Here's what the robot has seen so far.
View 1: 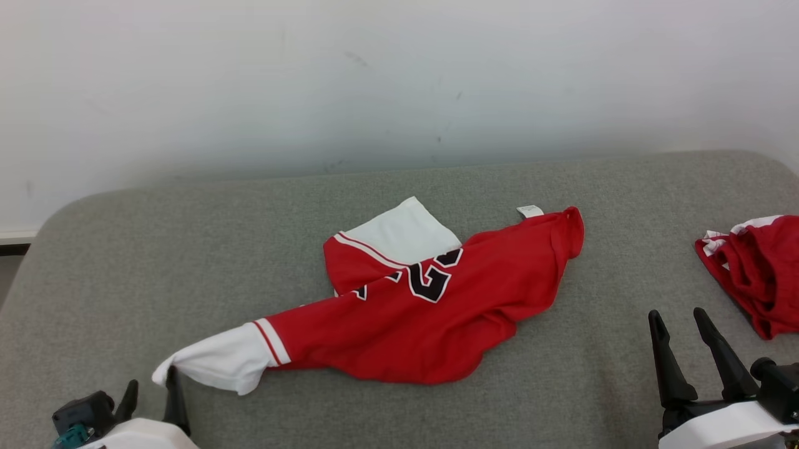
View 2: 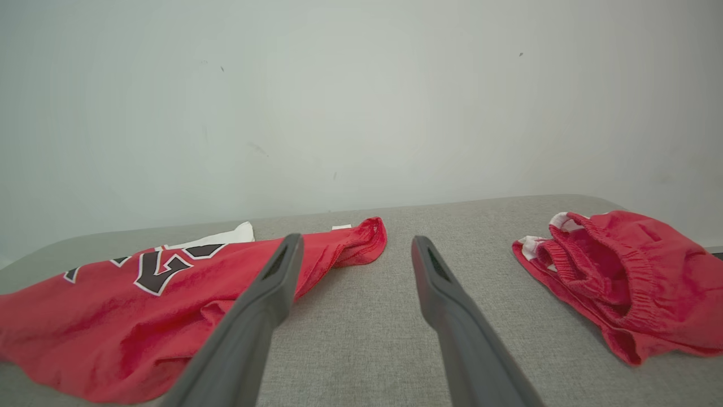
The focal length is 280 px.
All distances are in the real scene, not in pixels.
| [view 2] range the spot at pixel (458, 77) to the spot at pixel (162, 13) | 21.7 inches |
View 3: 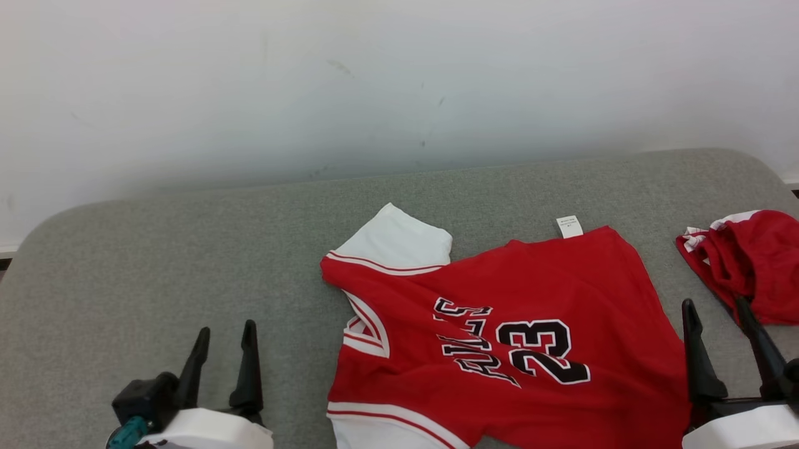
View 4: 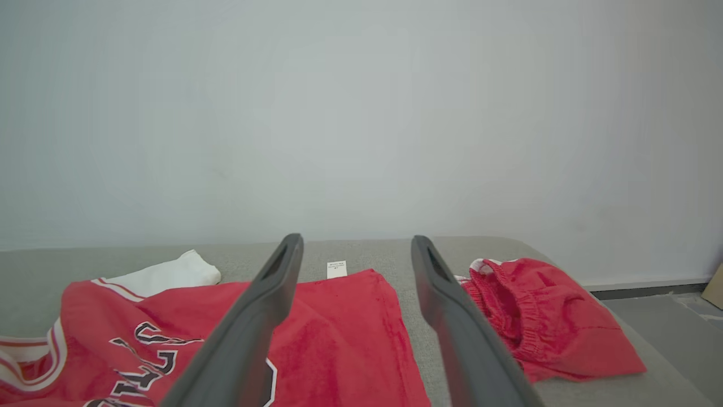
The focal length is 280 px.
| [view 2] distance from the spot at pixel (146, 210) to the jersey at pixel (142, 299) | 22.6 inches |
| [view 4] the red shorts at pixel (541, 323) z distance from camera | 9.3 inches |
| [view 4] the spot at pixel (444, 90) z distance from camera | 21.6 inches |
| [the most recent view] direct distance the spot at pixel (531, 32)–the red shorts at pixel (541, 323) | 21.4 inches |
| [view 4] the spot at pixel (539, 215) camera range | 26.2 inches |
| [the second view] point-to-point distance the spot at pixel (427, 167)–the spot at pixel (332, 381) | 18.4 inches |
